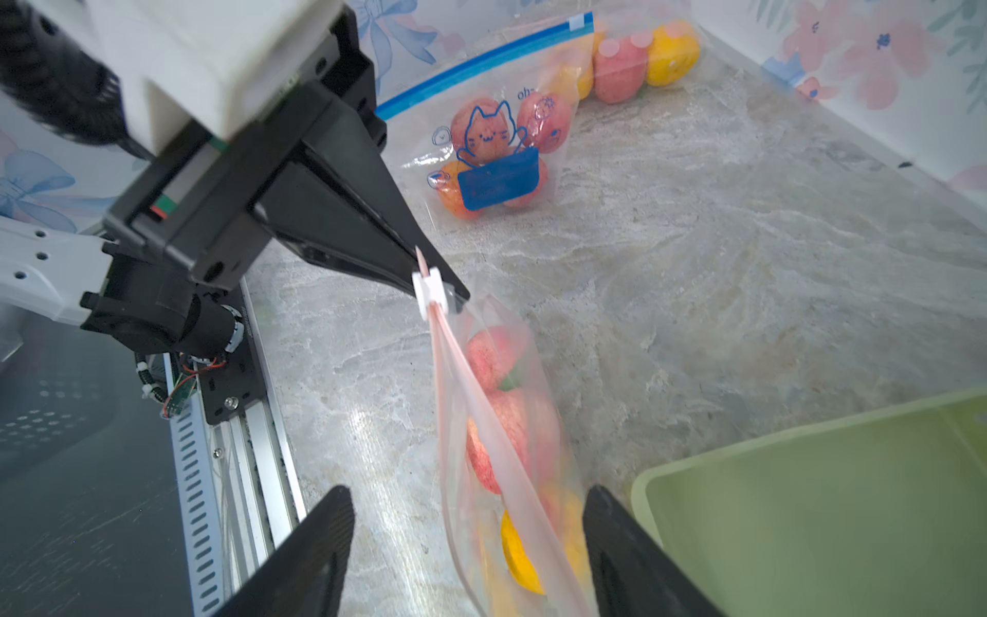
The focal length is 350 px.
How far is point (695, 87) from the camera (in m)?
0.461
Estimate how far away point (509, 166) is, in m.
0.378
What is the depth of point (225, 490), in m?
0.368
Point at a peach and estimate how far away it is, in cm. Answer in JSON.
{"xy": [546, 112], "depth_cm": 35.4}
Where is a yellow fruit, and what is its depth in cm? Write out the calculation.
Location: (673, 52)
Opposite edges: (648, 51), (699, 55)
Size in the image = sqrt((699 - 648)^2 + (55 - 51)^2) = 51 px
Real size ≈ 6.4 cm
Depth = focal length * real size / size in the image = 350 * 6.4 / 51 = 43.9 cm
